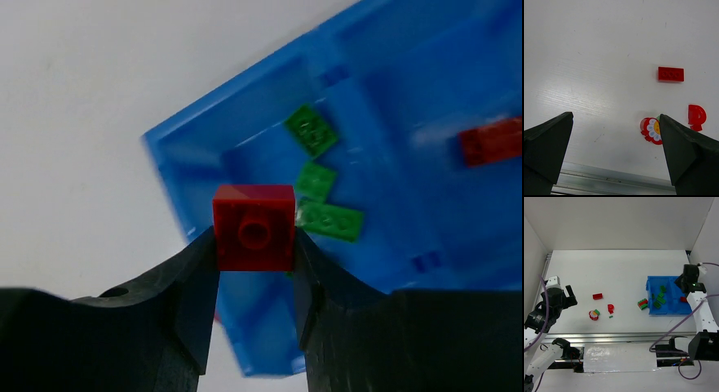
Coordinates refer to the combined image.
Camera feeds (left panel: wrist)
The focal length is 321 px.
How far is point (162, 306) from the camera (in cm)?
6.8
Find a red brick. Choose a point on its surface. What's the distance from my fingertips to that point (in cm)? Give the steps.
Where the fingertips would meet: at (255, 234), depth ≈ 14.9 cm
Red brick: at (254, 224), depth ≈ 13.1 cm
Ahead = object depth - fingertip depth = 13.1 - 14.9 = -1.8 cm
Right of the fingertips ≈ 0.0 cm
Down from the fingertips ≈ -0.6 cm
Total distance = √(ahead² + right² + down²) = √((-1.8)² + 0.0² + (-0.6)²) = 1.9 cm
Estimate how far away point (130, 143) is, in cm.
38.8
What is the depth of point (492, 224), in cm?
28.4
